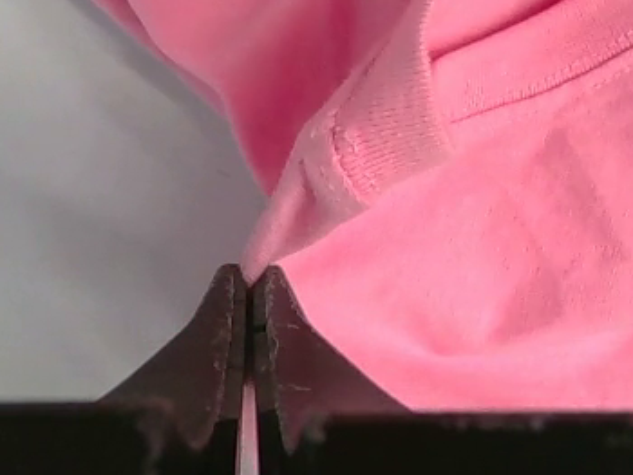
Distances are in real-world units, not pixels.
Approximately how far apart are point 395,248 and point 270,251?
42 millimetres

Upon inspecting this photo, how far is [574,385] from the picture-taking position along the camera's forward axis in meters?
0.207

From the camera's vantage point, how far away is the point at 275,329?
106 mm

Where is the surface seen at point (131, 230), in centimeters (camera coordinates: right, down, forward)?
(-5.7, -0.2, 21.3)

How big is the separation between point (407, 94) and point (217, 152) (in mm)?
87

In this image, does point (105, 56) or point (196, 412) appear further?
point (105, 56)

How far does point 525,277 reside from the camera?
7.20 inches

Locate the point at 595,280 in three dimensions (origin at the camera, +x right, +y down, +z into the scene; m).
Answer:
(0.070, 0.011, 0.185)

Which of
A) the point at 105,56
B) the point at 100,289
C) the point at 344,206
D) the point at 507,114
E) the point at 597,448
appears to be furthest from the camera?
the point at 100,289

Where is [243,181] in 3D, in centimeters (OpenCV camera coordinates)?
(-2.2, -1.7, 21.0)

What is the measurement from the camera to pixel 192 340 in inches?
3.99

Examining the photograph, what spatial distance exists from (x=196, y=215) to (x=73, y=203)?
3.8 centimetres

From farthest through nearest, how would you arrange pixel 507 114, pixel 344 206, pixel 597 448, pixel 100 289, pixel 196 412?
pixel 100 289
pixel 507 114
pixel 344 206
pixel 196 412
pixel 597 448

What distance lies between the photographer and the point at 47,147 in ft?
0.665

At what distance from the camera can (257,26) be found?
17.3cm

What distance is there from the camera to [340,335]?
174 mm

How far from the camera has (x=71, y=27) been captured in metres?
0.192

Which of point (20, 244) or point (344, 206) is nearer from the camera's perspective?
point (344, 206)

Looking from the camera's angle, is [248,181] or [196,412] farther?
[248,181]

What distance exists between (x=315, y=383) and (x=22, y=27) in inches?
6.06

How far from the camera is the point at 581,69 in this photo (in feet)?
0.550

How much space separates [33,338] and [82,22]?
10.2cm

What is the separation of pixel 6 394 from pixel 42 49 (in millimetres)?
114
